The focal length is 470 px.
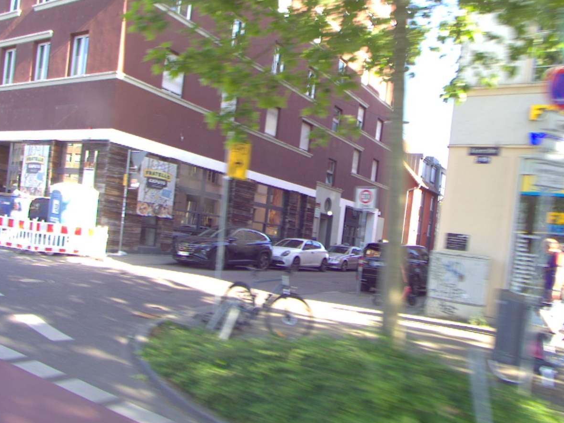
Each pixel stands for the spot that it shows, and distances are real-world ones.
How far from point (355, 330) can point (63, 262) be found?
34.6 feet

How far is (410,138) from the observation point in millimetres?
4640

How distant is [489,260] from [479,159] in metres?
2.17

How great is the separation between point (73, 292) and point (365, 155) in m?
28.8

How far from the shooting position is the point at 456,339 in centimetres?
804

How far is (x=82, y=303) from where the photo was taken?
8.26 metres

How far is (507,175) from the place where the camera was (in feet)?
32.6

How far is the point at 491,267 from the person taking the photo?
9909 millimetres

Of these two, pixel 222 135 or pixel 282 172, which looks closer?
pixel 222 135

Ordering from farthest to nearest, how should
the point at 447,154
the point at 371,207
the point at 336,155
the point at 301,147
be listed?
1. the point at 336,155
2. the point at 301,147
3. the point at 371,207
4. the point at 447,154

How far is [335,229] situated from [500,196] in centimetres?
2242

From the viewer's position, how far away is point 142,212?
18.5 metres

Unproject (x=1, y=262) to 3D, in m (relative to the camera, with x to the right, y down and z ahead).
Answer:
(-7.88, 1.40, 13.48)

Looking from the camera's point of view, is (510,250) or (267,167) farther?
(267,167)

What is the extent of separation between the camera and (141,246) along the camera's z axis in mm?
19031

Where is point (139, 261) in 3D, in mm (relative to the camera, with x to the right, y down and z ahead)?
(-5108, 1739, 17009)

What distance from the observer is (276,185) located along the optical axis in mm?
26090

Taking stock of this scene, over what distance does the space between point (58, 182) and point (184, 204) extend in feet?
59.3

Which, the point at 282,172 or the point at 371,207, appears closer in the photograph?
the point at 371,207

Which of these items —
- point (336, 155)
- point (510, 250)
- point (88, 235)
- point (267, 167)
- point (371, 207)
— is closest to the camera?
point (510, 250)

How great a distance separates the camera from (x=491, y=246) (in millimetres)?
9953

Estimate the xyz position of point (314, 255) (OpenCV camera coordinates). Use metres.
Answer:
(1.56, 2.01, 22.04)

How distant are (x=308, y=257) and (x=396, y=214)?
17.0 m
